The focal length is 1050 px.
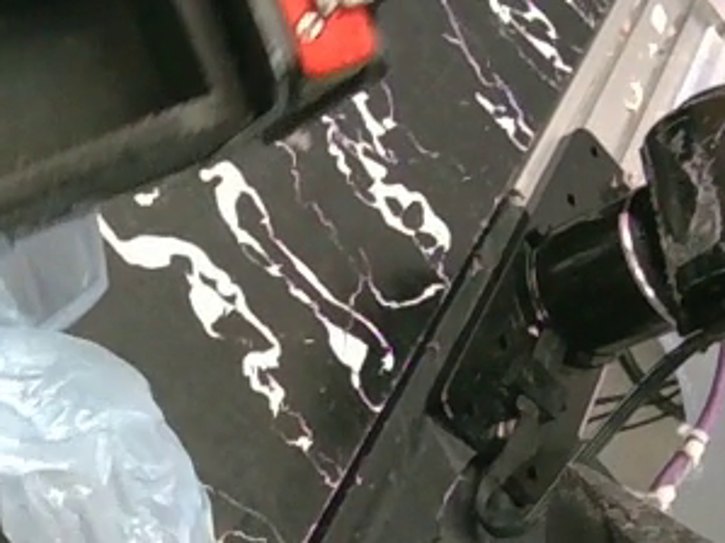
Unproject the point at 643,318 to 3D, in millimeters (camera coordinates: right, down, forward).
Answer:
(114, 20, 437)

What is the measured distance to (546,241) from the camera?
1.529ft

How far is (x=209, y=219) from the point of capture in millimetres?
382

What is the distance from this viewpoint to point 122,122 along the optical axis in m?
0.119

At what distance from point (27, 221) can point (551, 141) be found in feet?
1.465

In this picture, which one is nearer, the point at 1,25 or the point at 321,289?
the point at 1,25

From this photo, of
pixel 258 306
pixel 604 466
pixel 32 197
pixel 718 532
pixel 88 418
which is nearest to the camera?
pixel 32 197

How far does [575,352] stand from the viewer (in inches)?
18.35

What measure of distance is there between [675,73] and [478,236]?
9.06 inches

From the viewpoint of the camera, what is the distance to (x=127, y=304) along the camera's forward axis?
1.138 feet

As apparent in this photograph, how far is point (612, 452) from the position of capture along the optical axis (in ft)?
1.577

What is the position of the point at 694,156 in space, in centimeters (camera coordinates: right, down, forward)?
(12.0, -4.1, 39.4)

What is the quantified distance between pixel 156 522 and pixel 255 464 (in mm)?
225

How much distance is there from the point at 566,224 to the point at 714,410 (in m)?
0.143

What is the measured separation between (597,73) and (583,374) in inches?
7.45

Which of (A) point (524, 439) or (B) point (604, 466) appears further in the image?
(B) point (604, 466)

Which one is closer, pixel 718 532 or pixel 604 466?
pixel 604 466

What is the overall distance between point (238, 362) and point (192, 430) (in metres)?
0.033

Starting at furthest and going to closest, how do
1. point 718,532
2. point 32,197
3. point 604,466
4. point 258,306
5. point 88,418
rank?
point 718,532, point 604,466, point 258,306, point 88,418, point 32,197

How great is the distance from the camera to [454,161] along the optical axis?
482 millimetres

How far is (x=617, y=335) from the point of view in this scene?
451 millimetres

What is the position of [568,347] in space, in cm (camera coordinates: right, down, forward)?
(9.0, 3.4, 46.6)

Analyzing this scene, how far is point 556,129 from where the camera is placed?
54.1cm
